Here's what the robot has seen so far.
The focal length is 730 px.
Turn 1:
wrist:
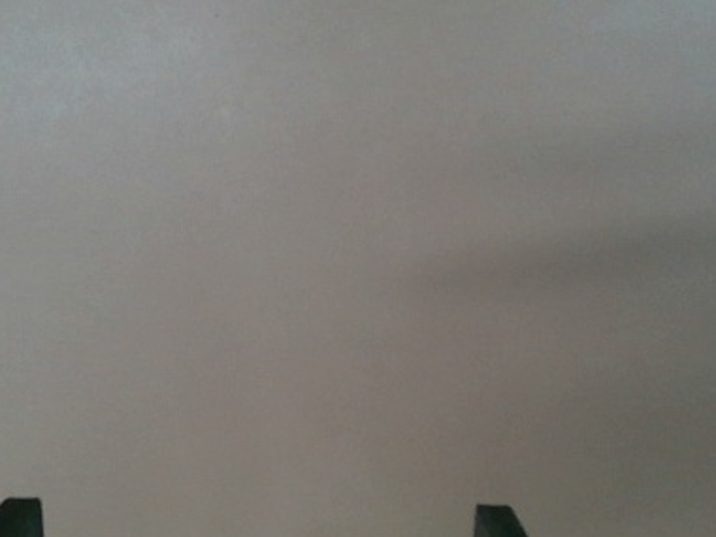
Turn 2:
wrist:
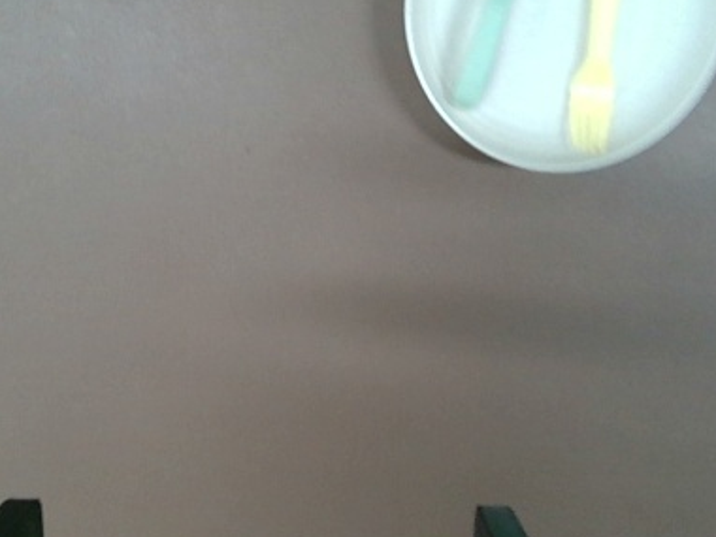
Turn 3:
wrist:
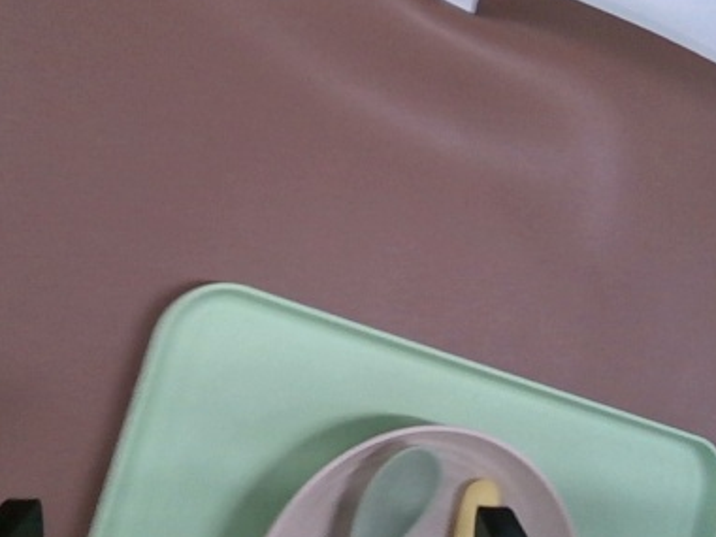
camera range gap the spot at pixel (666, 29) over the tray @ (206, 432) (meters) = 0.137
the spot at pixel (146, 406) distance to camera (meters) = 0.332
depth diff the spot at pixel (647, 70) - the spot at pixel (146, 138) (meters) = 0.130
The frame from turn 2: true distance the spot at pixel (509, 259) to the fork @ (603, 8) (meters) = 0.170
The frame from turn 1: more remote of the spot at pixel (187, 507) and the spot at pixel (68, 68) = spot at pixel (187, 507)
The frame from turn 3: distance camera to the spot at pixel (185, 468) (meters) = 0.340
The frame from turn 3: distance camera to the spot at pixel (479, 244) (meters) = 0.417
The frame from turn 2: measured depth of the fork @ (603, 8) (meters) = 0.470
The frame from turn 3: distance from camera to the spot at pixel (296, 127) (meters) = 0.374
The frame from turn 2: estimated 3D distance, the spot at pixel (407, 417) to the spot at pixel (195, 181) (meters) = 0.225
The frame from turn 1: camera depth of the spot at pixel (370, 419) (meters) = 0.684
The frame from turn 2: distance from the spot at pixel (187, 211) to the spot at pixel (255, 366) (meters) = 0.119
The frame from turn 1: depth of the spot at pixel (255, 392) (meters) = 0.675
